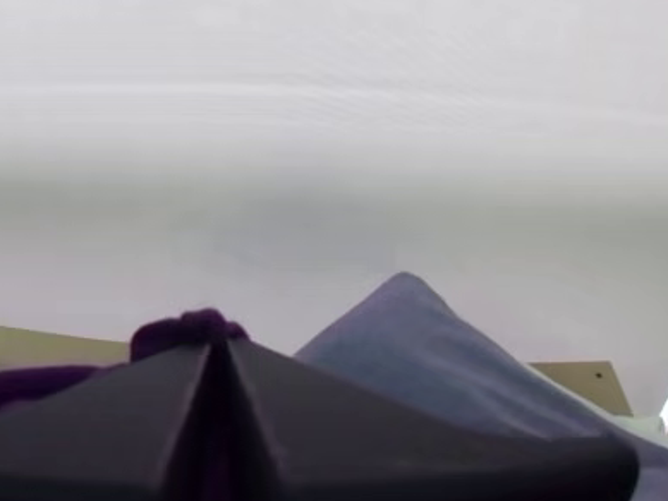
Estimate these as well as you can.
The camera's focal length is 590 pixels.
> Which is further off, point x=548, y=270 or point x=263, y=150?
Point x=548, y=270
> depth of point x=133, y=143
49.0cm
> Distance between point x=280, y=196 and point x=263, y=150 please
4.8cm
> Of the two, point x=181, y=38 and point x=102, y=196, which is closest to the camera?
Point x=181, y=38
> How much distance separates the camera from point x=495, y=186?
54.0cm
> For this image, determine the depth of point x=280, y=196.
53.0cm
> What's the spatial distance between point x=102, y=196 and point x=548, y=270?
45.9cm
